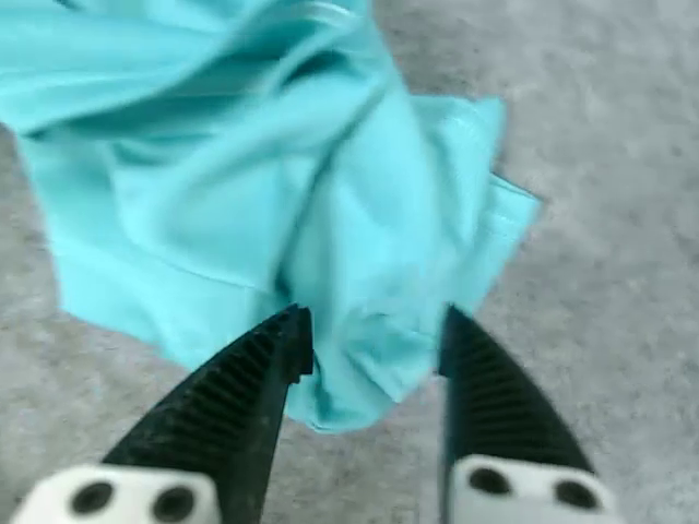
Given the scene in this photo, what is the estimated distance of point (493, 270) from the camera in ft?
0.63

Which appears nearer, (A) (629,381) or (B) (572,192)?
(B) (572,192)

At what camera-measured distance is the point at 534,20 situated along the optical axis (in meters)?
0.16

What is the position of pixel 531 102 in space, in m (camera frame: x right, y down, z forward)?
(0.064, -0.052, 0.169)

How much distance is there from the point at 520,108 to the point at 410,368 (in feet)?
0.35

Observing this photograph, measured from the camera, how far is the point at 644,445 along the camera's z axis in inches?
9.33

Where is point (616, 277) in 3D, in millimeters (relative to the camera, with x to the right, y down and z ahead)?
(109, 9, 199)

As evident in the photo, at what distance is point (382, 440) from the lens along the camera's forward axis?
9.19 inches

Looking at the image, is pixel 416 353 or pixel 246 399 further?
pixel 416 353

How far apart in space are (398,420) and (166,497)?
16.9 cm

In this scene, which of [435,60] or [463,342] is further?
[435,60]

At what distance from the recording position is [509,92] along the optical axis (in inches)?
6.59

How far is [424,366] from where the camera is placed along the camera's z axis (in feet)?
0.67

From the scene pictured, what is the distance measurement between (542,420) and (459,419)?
0.047 ft

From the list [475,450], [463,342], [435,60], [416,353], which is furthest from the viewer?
[416,353]

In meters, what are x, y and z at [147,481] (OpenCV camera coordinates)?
(-0.029, 0.034, 0.075)

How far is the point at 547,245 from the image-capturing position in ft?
0.63

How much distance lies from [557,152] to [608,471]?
16.6 centimetres

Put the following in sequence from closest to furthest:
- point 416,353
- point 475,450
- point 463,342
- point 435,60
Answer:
1. point 475,450
2. point 463,342
3. point 435,60
4. point 416,353

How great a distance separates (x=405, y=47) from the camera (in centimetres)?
16.1

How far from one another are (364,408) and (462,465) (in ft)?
0.45

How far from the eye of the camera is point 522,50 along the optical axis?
0.531ft
